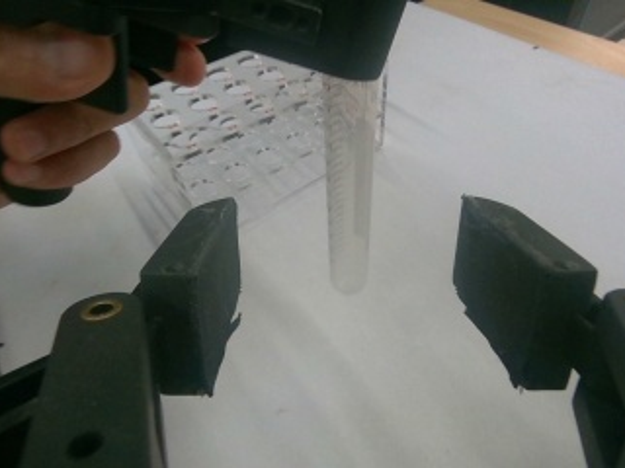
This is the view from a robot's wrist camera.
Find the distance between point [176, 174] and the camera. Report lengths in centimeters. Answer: 22.8 cm
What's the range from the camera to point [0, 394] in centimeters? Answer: 6.5 cm
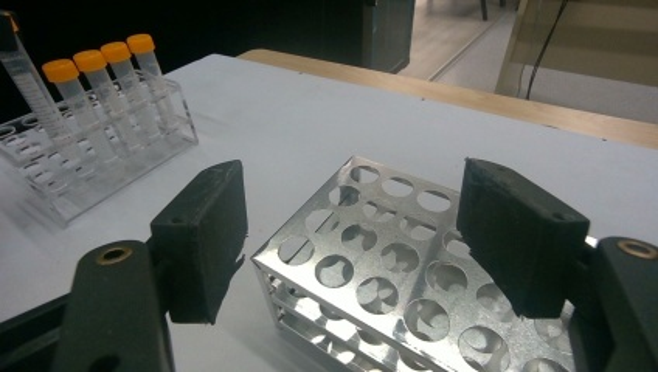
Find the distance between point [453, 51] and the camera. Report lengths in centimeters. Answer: 245.1 cm
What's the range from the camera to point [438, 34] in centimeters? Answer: 274.2 cm
